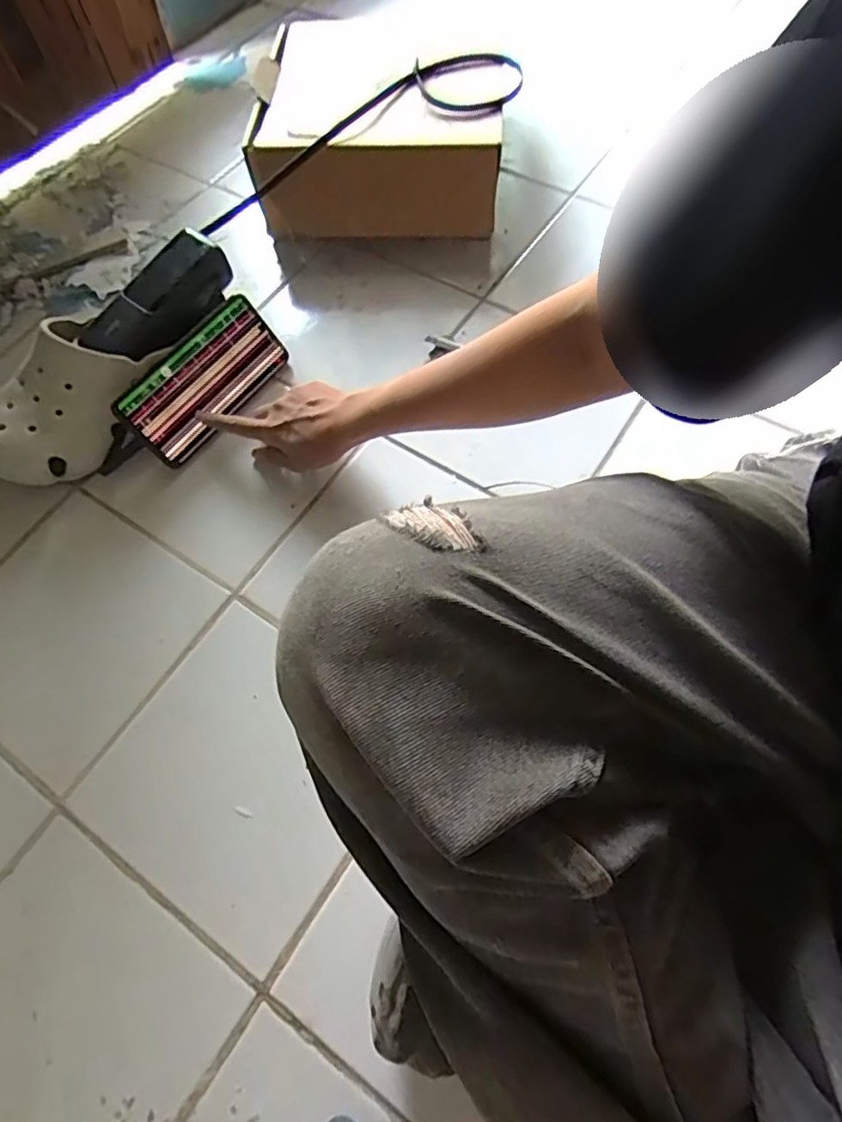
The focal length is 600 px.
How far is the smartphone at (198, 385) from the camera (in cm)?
56.4
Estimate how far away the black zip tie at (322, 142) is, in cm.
62.4
